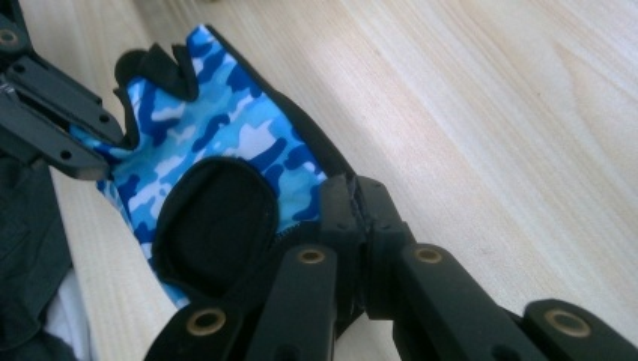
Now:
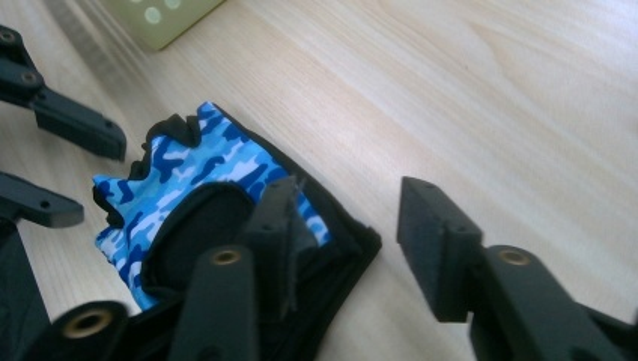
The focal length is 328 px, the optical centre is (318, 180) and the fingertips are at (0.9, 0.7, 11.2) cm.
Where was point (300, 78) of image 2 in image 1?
[356, 67]
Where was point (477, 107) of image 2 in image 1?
[540, 141]
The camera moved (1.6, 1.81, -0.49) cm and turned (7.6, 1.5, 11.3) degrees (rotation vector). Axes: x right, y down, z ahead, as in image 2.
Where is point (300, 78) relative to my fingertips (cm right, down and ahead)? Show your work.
Same point in image 1: (356, 67)
Lens distortion: small
Without the rotation = (356, 67) rotated by (-7.6, -1.5, -11.3) degrees = (328, 110)
Parallax in y = 110 − 78 = 32 px
Pixels from centre = 110 − 180 = -70 px
Depth = (focal length × move down − pixels from centre × move ahead) ÷ parallax = (328 × 1.81 − (-70) × (-0.49)) ÷ 32 = (593.68 − 34.3) ÷ 32 = 559.38 ÷ 32 = 17.5 cm
Right of the camera = (x − centre x) × depth ÷ focal length = (300 − 318) × 17.5 ÷ 328 = -1.0 cm
Down from the camera = (y − centre y) × depth ÷ focal length = (78 − 180) × 17.5 ÷ 328 = -5.4 cm
Offset = (right, down, depth) − fingertips = (-1.0, -5.4, 17.5) − (0.9, 0.7, 11.2) = (-1.9, -6.1, 6.3) cm
Between the fingers? no
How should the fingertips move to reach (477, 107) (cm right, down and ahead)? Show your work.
Same point in image 1: (540, 141)
Lens distortion: small
Without the rotation = (540, 141) rotated by (-7.6, -1.5, -11.3) degrees = (517, 144)
Parallax in x = 517 − 477 = 40 px
Pixels from centre = 517 − 318 = 199 px
Depth = (focal length × move right − pixels from centre × move ahead) ÷ parallax = (328 × 1.6 − 199 × (-0.49)) ÷ 40 = (524.8 − (-97.51)) ÷ 40 = 622.31 ÷ 40 = 15.6 cm
Right of the camera = (x − centre x) × depth ÷ focal length = (477 − 318) × 15.6 ÷ 328 = 7.6 cm
Down from the camera = (y − centre y) × depth ÷ focal length = (107 − 180) × 15.6 ÷ 328 = -3.5 cm
Offset = (right, down, depth) − fingertips = (7.6, -3.5, 15.6) − (0.9, 0.7, 11.2) = (6.7, -4.2, 4.4) cm
Between the fingers? no
